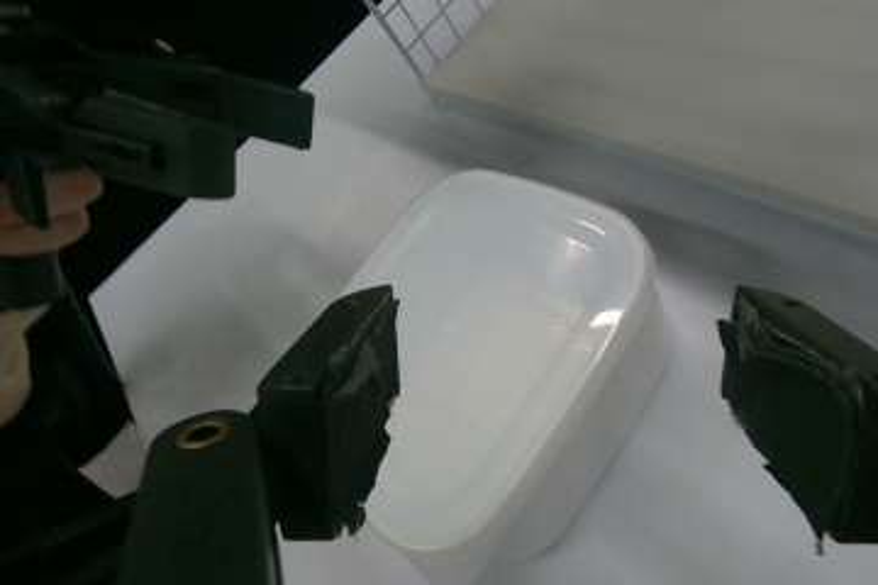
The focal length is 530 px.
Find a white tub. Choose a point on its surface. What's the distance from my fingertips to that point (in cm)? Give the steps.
Where the fingertips would meet: at (558, 322), depth ≈ 11.2 cm
White tub: at (515, 264), depth ≈ 18.2 cm
Forward = object depth - fingertip depth = 18.2 - 11.2 = 7.0 cm
Right of the fingertips ≈ -0.9 cm
Down from the fingertips ≈ -1.6 cm
Total distance = √(forward² + right² + down²) = √(7.0² + (-0.9)² + (-1.6)²) = 7.2 cm
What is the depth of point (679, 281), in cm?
22.5
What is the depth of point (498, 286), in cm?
18.1
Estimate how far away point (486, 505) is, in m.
0.146
